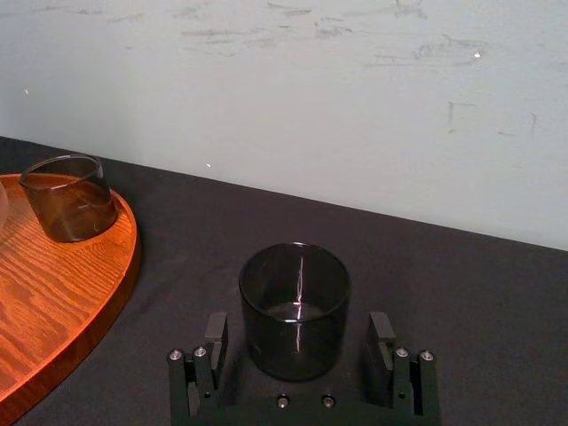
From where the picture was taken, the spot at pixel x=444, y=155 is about 325 millimeters away.
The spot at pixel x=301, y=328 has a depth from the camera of 186 millimeters.
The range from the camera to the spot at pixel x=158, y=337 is 244 millimeters.
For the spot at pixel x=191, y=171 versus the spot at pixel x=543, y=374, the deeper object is the spot at pixel x=191, y=171.
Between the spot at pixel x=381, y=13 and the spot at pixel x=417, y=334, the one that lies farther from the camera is the spot at pixel x=381, y=13.
